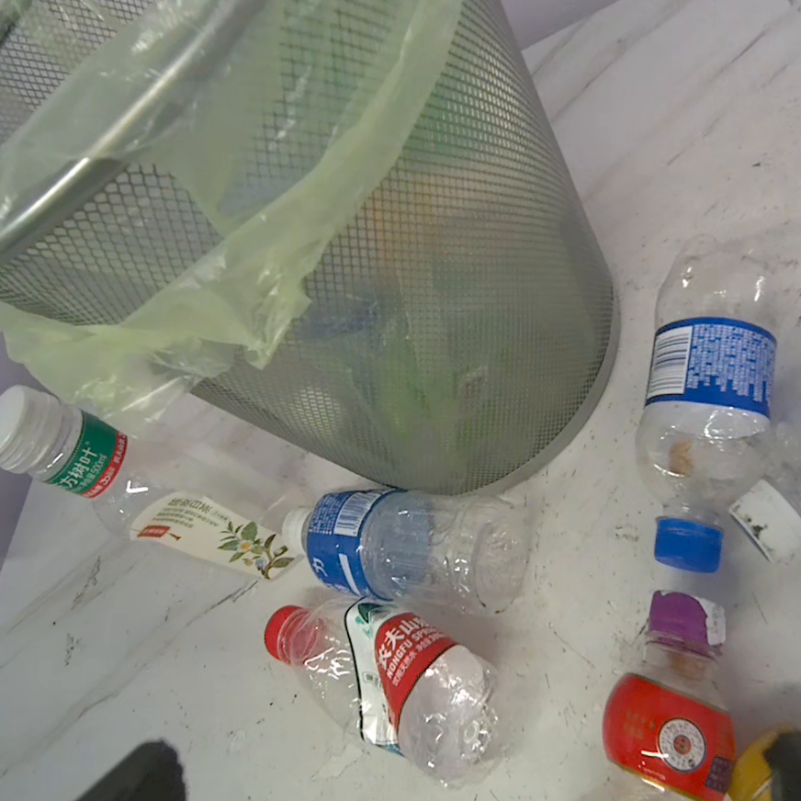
**Question:** Looking at the blue-capped bottle at (708,395), how wide is it? Report lengths in centimeters. No need to be exact. Reply in plain English.
**Answer:** Around 6 centimetres, I'd say.

**Question:** Measure longest side of the blue-capped bottle at (708,395). Report lengths in centimeters. No need to be exact. Reply in plain English.
**Answer:** It's 16 centimetres long.

